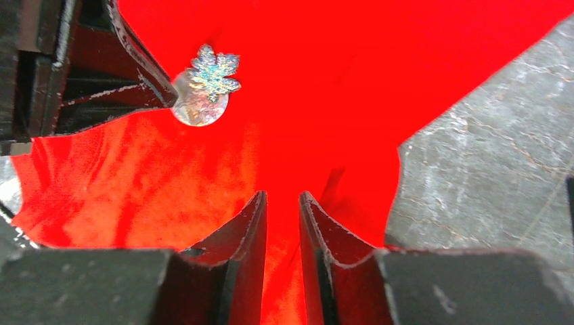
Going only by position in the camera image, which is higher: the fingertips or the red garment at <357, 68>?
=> The red garment at <357, 68>
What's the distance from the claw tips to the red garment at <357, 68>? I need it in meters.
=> About 0.110 meters
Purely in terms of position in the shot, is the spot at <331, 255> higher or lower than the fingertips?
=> Lower
